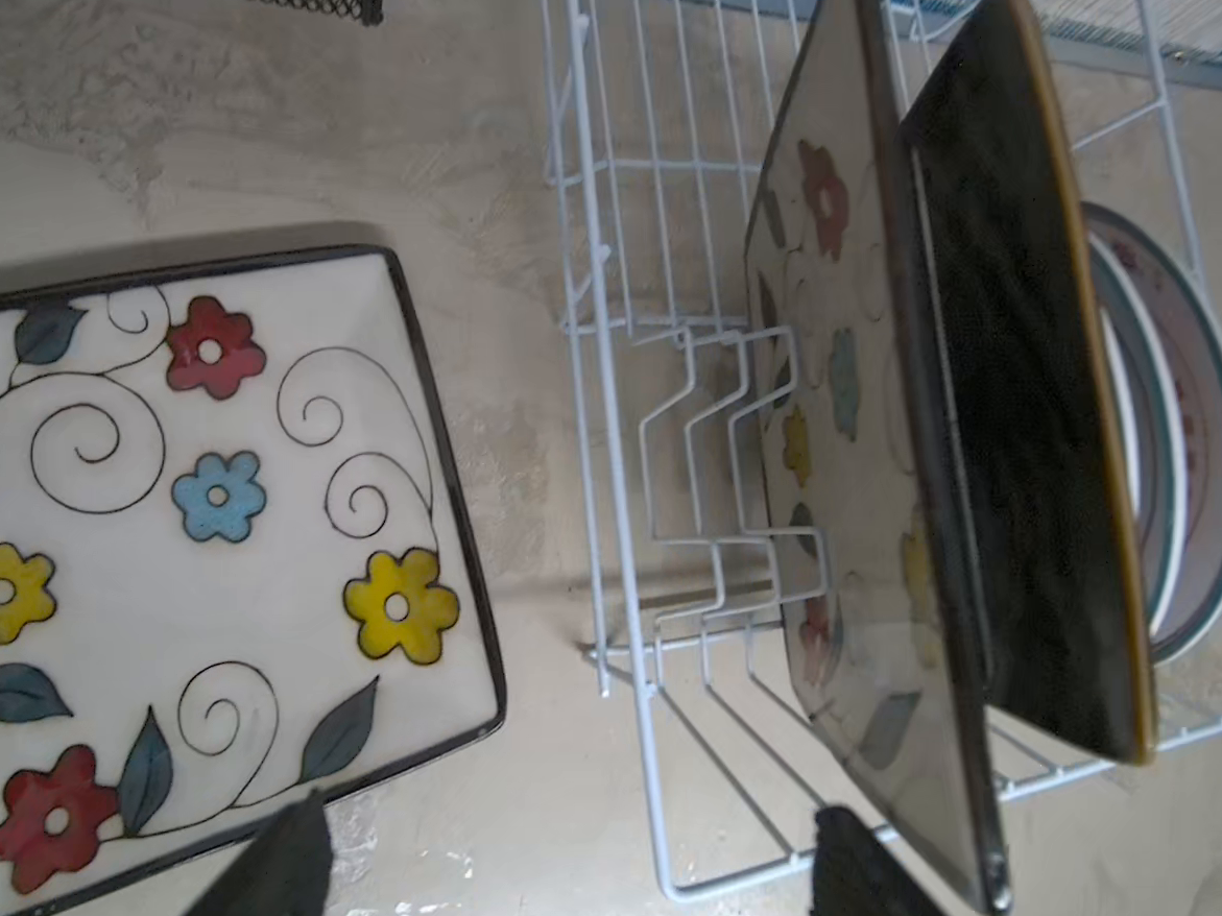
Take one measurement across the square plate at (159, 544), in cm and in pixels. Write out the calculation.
Physical span ≈ 21.2 cm
Edges: (95, 282), (224, 843)
Span in pixels = sqrt((224 - 95)^2 + (843 - 282)^2) = 576 px
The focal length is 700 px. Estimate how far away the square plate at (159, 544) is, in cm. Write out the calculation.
Depth = focal length * physical span / span in pixels = 700 * 21.2 / 576 = 25.8 cm
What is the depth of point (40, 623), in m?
0.265
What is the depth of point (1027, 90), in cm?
18.5
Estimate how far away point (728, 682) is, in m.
0.363
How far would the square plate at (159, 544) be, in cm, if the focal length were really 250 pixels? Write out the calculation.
Depth = focal length * physical span / span in pixels = 250 * 21.2 / 576 = 9.2 cm
